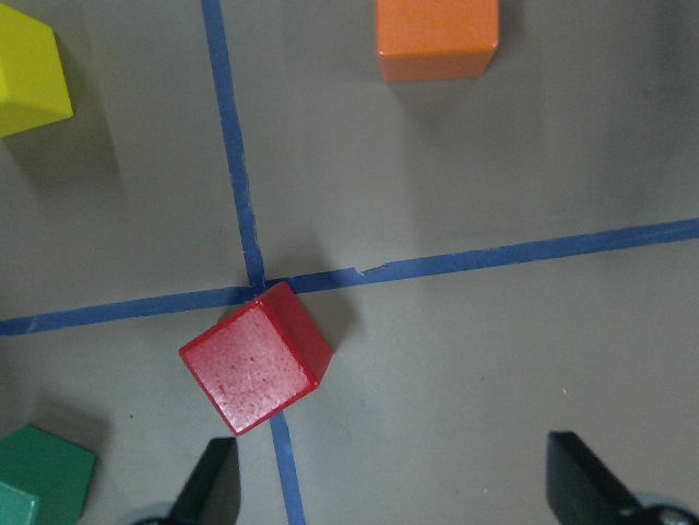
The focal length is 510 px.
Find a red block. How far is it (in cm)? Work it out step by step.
Location: (265, 356)
Edge pixels: (207, 395), (314, 324)
Size in pixels = √((314 − 207)² + (395 − 324)²) = 128 px
Real size ≈ 6.3 cm
Distance from the camera = focal length × real size ÷ size in pixels = 510 × 6.3 ÷ 128 = 25.1 cm
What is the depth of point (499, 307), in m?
0.26
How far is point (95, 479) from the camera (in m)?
0.30
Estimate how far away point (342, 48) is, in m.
0.26
